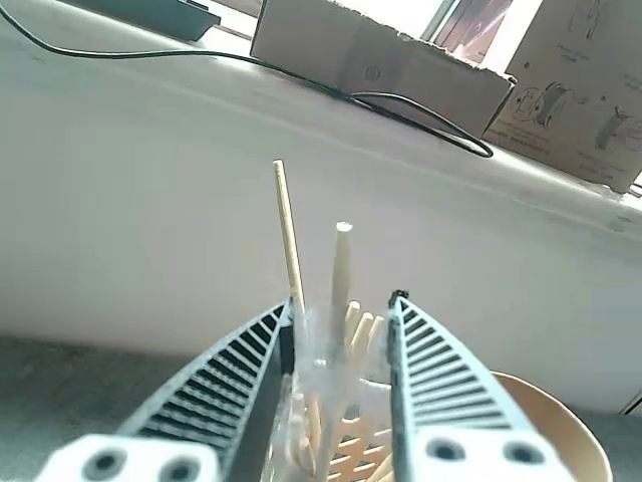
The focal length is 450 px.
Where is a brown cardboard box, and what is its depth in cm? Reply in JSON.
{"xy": [317, 39], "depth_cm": 30.0}
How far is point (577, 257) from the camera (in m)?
0.465
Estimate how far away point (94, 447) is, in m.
0.073
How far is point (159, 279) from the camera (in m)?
0.390
